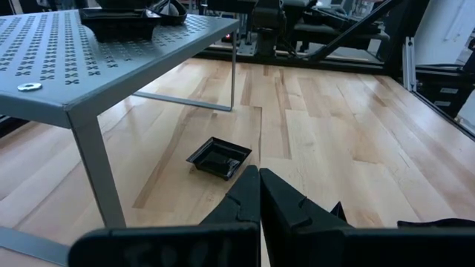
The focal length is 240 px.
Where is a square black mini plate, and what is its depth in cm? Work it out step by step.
Location: (218, 158)
Edges: (198, 149), (240, 165)
Apparent size = √((240 − 198)² + (165 − 149)²) = 45 px
True size ≈ 6.8 cm
Distance = focal length × true size / apparent size = 240 × 6.8 / 45 = 36.3 cm
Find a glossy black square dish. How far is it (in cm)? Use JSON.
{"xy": [116, 24], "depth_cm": 23.5}
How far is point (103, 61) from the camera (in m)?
0.173
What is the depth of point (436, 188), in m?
0.331
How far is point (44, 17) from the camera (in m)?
0.316
